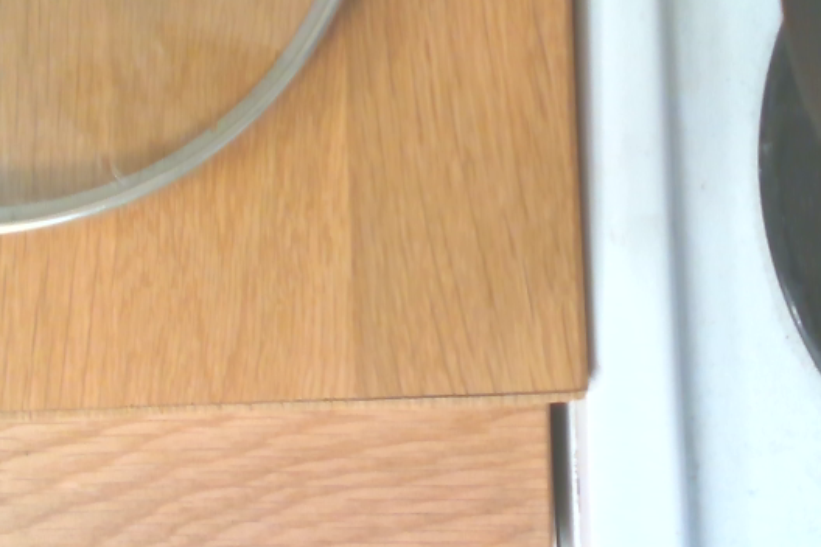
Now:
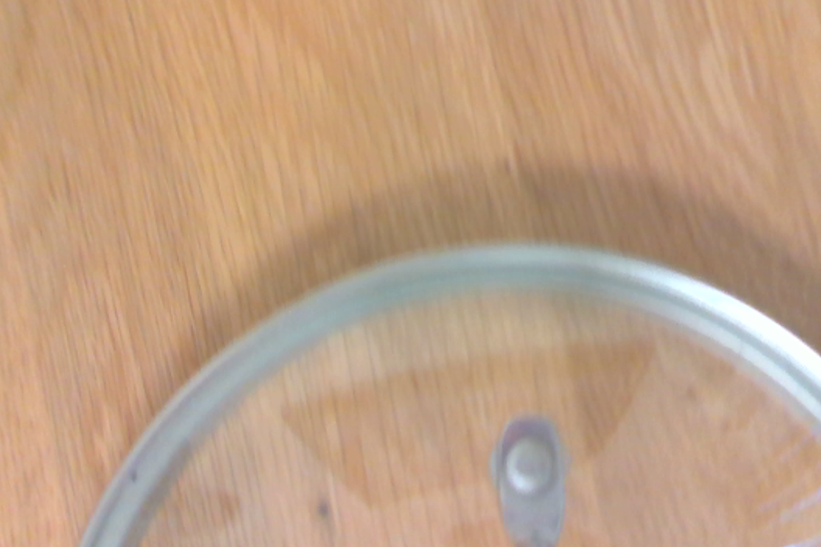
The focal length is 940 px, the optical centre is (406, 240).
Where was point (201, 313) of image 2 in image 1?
out of view
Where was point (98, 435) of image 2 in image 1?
out of view
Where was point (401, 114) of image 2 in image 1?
out of view
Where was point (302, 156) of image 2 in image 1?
out of view
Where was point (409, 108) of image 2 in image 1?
out of view
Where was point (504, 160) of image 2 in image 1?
out of view
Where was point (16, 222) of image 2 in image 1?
out of view
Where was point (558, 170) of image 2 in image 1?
out of view
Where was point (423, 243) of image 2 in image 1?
out of view
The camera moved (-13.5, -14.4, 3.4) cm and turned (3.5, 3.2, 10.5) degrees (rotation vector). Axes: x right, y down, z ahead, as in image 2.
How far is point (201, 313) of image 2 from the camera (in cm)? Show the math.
Match in image 1: out of view, so can't triangulate
Estimated depth ≈ 18.9 cm
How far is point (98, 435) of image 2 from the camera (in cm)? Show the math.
Match in image 1: out of view, so can't triangulate
Estimated depth ≈ 18.6 cm
